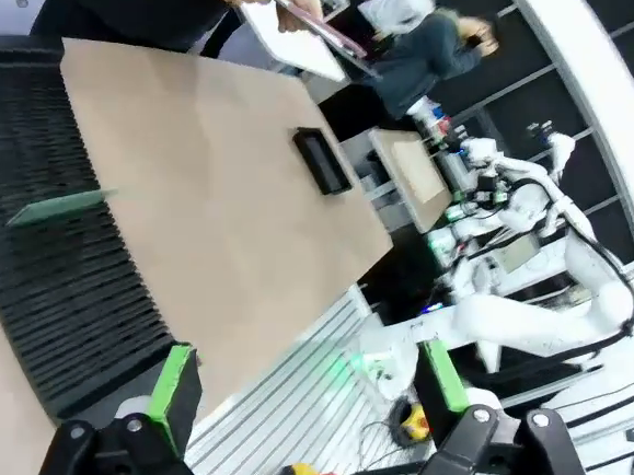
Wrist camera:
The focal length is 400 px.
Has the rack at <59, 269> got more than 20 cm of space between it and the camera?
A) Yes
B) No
A) Yes
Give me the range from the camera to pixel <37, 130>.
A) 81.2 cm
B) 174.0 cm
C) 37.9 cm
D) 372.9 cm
C) 37.9 cm
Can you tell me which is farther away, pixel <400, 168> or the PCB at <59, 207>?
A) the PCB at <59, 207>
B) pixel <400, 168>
B) pixel <400, 168>
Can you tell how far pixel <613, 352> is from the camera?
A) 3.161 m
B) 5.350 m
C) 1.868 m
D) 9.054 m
A) 3.161 m
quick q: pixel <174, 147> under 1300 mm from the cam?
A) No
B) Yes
B) Yes
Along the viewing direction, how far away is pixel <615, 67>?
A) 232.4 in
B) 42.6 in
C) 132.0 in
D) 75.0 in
C) 132.0 in
